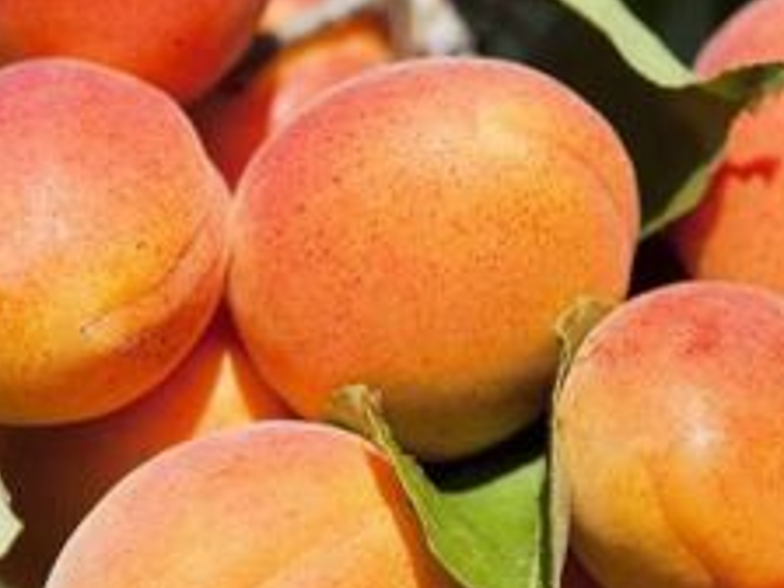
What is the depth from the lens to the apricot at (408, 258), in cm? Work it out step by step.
Edges: (229, 258), (634, 258)
Real span across the line of sight ≈ 4.5 cm
Apparent span = 634 - 229 = 405 px
Focal length ≈ 4660 px
Depth = focal length * real span / apparent span = 4660 * 4.5 / 405 = 51.8 cm
